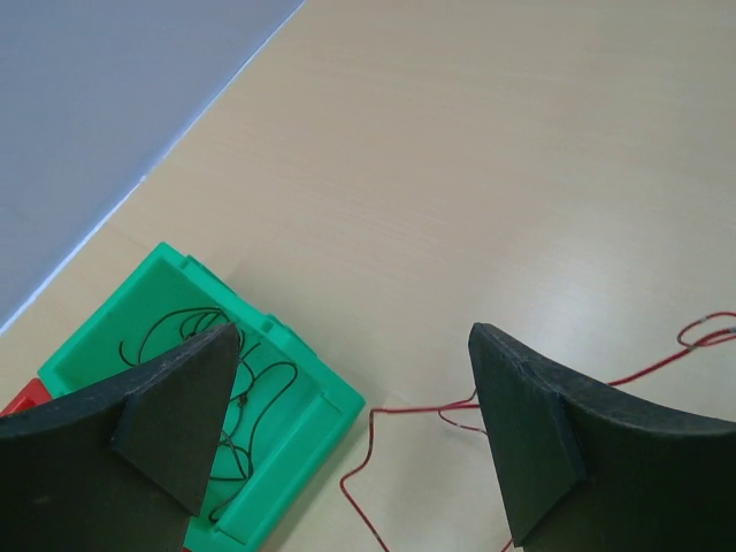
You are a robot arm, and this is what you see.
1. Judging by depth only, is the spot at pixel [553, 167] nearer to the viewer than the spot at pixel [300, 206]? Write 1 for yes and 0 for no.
1
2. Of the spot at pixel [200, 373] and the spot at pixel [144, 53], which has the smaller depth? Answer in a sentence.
Of the spot at pixel [200, 373] and the spot at pixel [144, 53], nearest the camera position is the spot at pixel [200, 373].
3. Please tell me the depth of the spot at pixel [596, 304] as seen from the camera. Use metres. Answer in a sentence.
The camera is separated from the spot at pixel [596, 304] by 0.291 meters.
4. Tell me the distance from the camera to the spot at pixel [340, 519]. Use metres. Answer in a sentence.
The depth of the spot at pixel [340, 519] is 0.273 meters.
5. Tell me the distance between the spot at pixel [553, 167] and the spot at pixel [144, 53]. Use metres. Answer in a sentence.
The 3D distance between the spot at pixel [553, 167] and the spot at pixel [144, 53] comes to 0.422 meters.
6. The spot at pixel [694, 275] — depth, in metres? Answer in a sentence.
The distance from the camera to the spot at pixel [694, 275] is 0.281 meters.
